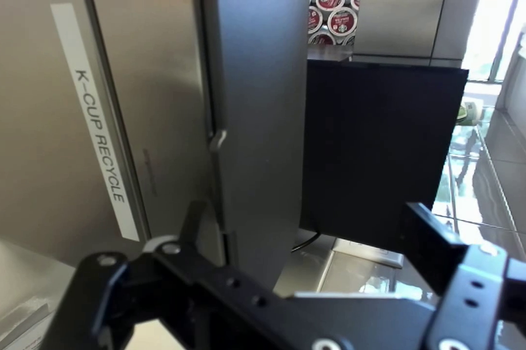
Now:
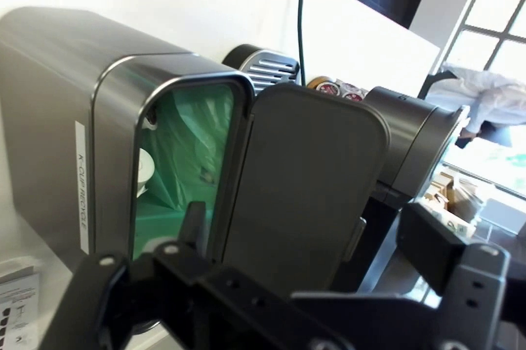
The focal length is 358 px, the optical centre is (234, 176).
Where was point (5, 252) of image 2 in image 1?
[3, 297]
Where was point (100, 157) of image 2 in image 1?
[121, 49]
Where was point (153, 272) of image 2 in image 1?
on the gripper
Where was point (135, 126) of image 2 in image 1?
out of view
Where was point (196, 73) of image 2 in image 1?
out of view
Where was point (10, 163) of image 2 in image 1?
out of view
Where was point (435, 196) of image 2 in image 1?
hidden
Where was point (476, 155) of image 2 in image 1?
hidden
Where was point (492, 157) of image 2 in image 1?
hidden
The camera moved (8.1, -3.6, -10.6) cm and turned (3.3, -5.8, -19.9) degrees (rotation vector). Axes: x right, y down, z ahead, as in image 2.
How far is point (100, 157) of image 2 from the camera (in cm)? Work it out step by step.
In image 1: (121, 49)
Lens distortion: small
With the camera's turn undone = (121, 49) rotated by (-3.3, 5.8, 19.9) degrees = (205, 50)
Disparity in y = 50 - 157 = -107 px
Pixels from centre = 50 - 176 = -126 px
Depth = (focal length * move down - pixels from centre * move ahead) / disparity = (358 * (-3.6) - (-126) * (-10.6)) / (-107) = (-1288.8 - 1335.6) / (-107) = -2624.4 / (-107) = 24.5 cm
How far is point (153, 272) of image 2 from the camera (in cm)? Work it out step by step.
In image 1: it moves with the camera, so can't triangulate
Depth: about 11.2 cm
